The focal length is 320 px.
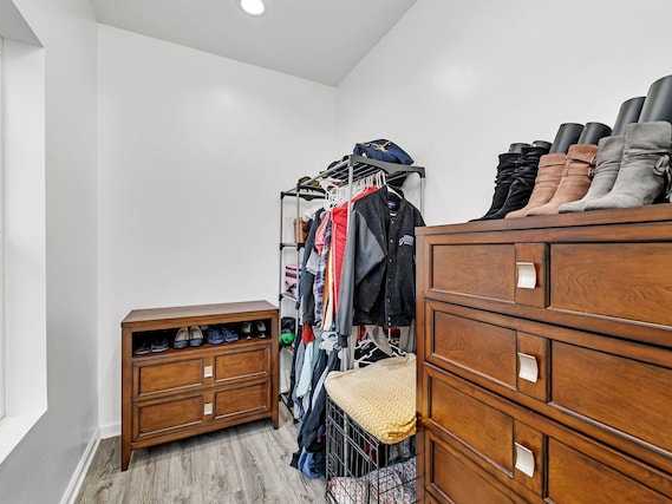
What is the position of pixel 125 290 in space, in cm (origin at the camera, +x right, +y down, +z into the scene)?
(-142, 26, 226)

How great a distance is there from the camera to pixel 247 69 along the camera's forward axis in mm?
2601

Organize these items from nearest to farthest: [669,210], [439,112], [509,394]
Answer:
[669,210]
[509,394]
[439,112]

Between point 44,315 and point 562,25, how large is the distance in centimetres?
227

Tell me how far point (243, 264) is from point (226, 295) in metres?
0.27

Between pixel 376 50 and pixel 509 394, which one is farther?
pixel 376 50

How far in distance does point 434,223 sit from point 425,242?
2.49 feet

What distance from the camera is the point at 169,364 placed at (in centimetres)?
199

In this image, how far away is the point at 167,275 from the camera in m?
2.36

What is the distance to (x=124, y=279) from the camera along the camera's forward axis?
2.26 metres

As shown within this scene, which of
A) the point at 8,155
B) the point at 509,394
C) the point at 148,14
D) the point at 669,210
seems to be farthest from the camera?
the point at 148,14

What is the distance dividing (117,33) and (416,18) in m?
1.97

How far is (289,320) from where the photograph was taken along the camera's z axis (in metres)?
2.69

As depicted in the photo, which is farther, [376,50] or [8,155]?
[376,50]

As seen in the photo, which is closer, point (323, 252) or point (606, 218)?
point (606, 218)

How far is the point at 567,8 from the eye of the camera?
1119 millimetres

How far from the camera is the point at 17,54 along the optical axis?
132cm

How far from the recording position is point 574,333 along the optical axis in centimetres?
63

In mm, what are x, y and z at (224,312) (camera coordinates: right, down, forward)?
(-734, 401, 2192)

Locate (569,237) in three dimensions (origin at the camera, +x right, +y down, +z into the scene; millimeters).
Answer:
(480, -29, 640)

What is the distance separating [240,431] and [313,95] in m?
2.71

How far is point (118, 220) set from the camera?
225 cm

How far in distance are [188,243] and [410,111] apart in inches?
70.3
